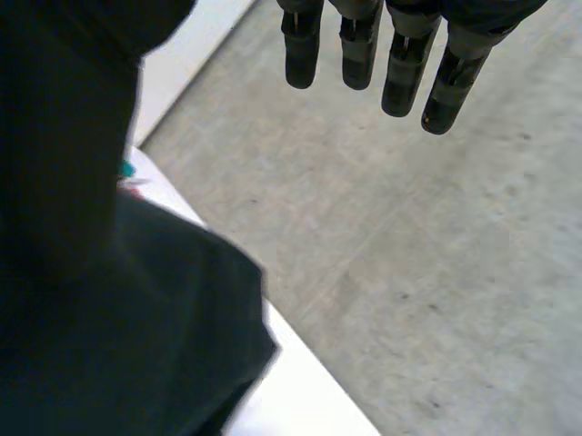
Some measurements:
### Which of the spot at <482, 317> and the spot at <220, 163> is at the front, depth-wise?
The spot at <482, 317>.

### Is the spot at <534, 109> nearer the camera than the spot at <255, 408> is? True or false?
False.

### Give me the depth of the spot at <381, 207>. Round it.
55 cm.

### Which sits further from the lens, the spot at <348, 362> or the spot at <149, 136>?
The spot at <149, 136>.

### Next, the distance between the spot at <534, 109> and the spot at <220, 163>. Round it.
54 cm.

